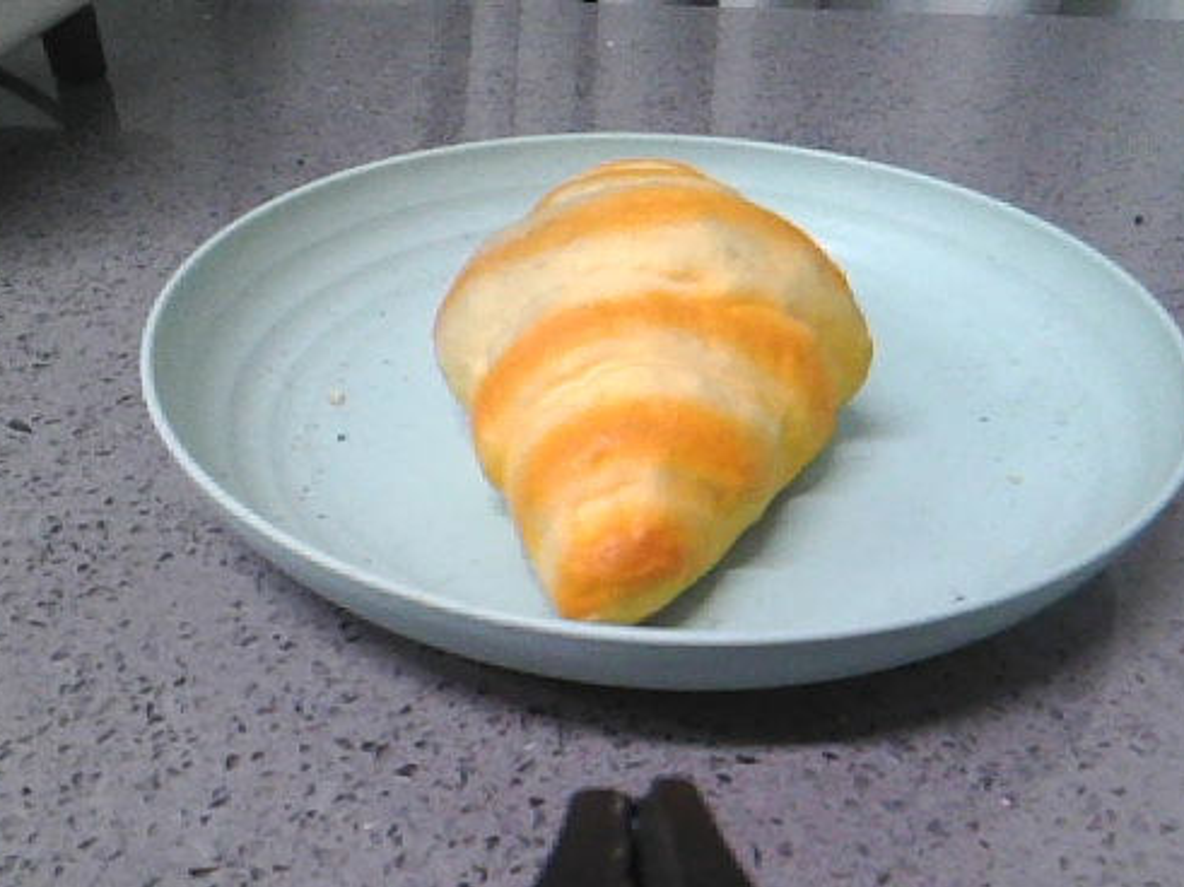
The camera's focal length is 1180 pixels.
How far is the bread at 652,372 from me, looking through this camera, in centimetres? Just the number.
19.6
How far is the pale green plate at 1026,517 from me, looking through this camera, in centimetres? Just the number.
22.2
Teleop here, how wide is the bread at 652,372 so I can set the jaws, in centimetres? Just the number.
7.4
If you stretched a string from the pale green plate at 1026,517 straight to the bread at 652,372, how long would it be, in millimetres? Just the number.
78
